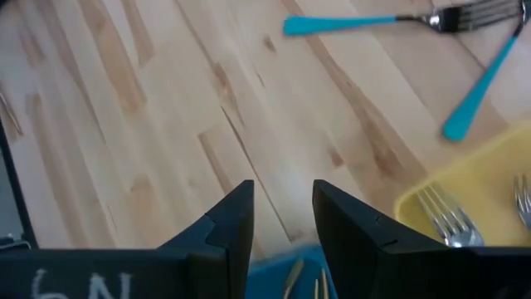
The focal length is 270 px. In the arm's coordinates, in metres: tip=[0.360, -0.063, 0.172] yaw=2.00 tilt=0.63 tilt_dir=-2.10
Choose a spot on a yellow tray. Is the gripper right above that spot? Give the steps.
Yellow tray: pixel (473, 187)
Going straight down, the gripper lands at: (342, 190)
Error right in the picture ~ 0.108 m
Error up in the picture ~ 0.003 m
Picture right, in the arm's axes = (cos(yaw), sin(yaw)) = (cos(2.00), sin(2.00)) = (-0.416, 0.909)
Picture up, in the arm's axes = (-sin(yaw), cos(yaw)) = (-0.909, -0.416)
Move = error right * picture right + error up * picture up = 0.108 * (-0.416, 0.909) + 0.003 * (-0.909, -0.416) = (-0.048, 0.097) m
Goal = tip + move = (0.360, -0.063) + (-0.048, 0.097) = (0.312, 0.034) m
Length of the move = sqrt((-0.048)**2 + 0.097**2) = 0.108 m
Lined up (within 0.02 m)? 0.108 >= 0.02, so no
